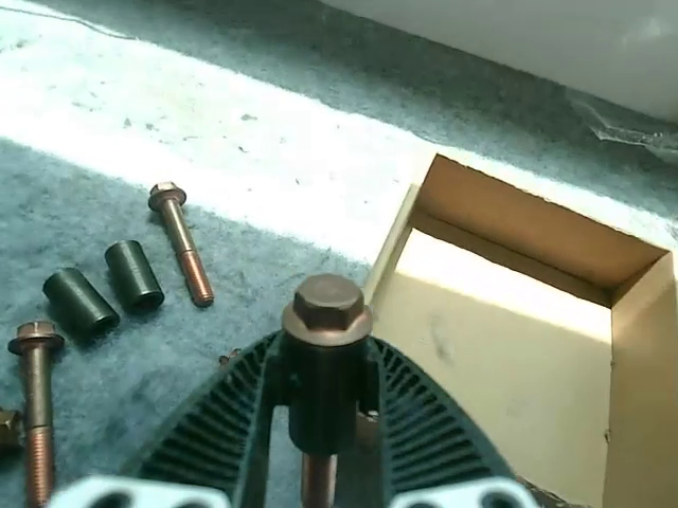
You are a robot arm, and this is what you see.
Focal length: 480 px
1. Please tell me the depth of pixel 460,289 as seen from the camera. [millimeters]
roughly 277 mm
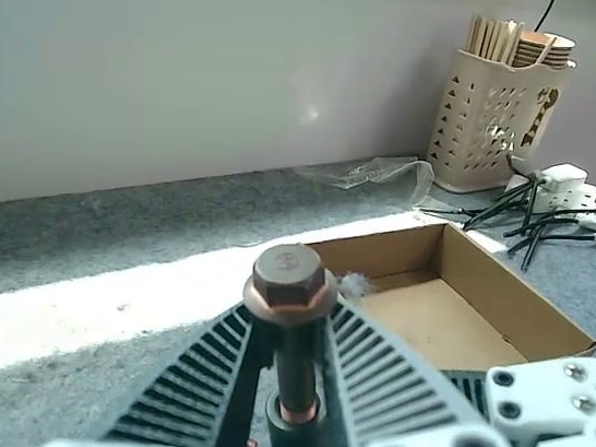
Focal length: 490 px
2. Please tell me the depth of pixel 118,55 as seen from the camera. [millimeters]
roughly 431 mm
